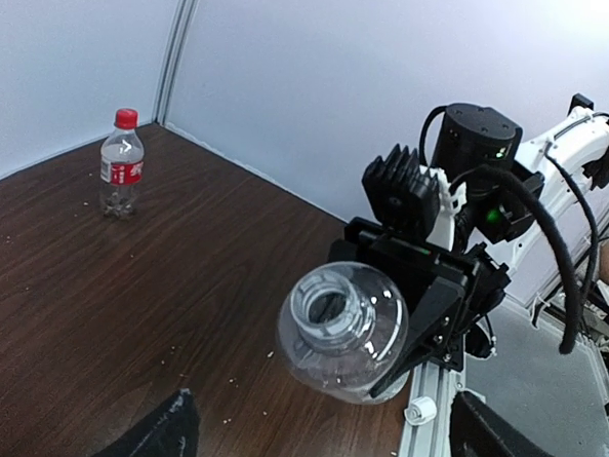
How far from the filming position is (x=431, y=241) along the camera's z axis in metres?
0.223

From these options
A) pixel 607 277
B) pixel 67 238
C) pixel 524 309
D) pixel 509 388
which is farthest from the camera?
pixel 607 277

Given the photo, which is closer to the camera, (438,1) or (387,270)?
(387,270)

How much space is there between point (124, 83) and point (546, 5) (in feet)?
2.783

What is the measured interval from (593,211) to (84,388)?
0.859m

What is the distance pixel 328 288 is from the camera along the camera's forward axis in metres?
0.150

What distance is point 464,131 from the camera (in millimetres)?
215

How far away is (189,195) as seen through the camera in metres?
0.573

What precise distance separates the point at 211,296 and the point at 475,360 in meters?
0.416

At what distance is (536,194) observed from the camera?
277 millimetres

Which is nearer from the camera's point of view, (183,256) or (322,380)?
(322,380)

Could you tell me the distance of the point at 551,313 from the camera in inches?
27.60

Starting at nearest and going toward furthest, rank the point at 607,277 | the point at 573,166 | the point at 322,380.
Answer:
the point at 322,380 < the point at 573,166 < the point at 607,277

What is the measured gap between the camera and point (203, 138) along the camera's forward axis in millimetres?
798

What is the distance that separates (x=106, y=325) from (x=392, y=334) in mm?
321

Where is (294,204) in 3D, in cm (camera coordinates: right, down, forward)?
(-1.9, -4.6, 67.2)

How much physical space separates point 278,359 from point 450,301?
0.252 meters

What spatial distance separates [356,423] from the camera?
0.340 m

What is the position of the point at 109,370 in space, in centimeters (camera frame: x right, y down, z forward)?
(-19.9, 14.1, 29.1)

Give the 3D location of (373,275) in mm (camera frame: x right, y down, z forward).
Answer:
(34, 24, 169)

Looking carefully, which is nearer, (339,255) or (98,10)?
(339,255)

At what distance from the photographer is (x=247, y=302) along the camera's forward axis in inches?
17.11

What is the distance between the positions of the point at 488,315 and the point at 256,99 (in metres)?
0.653
